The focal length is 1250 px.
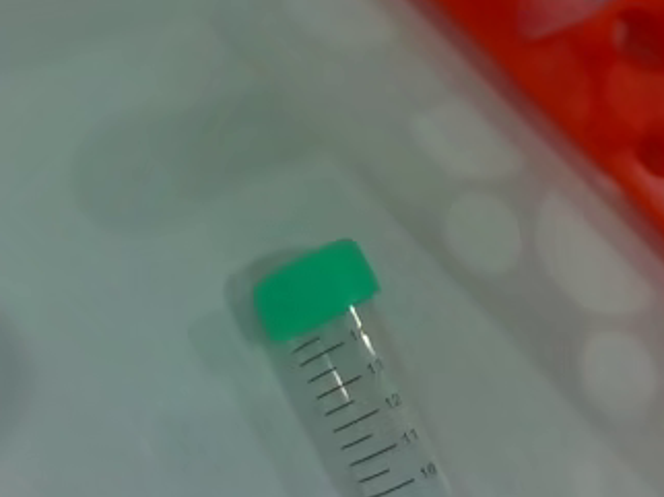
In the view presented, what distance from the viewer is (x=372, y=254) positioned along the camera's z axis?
24.1 centimetres

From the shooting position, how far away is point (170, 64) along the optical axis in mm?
238

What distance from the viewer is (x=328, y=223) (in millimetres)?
240

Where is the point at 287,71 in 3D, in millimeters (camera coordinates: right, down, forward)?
(-9, -35, 246)

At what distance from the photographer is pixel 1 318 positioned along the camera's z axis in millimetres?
214

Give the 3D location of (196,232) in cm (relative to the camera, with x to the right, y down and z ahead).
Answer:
(-2.5, -0.3, 23.0)

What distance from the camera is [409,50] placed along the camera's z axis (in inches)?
10.13

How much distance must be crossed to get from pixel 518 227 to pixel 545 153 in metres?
0.018

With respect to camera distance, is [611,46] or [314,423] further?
[611,46]

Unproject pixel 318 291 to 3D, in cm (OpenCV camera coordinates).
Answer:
(-0.2, 0.8, 22.2)

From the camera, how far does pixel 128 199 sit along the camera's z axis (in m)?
0.228

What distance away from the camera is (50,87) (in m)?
0.229

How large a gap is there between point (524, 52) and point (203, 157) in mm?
71

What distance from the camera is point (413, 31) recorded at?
0.850ft

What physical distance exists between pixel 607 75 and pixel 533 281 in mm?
47

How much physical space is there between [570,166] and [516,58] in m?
0.025

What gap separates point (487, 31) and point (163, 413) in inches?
4.01

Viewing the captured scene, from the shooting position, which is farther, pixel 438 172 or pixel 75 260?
pixel 438 172

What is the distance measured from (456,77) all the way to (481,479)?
8.1 centimetres

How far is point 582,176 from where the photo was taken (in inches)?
10.33
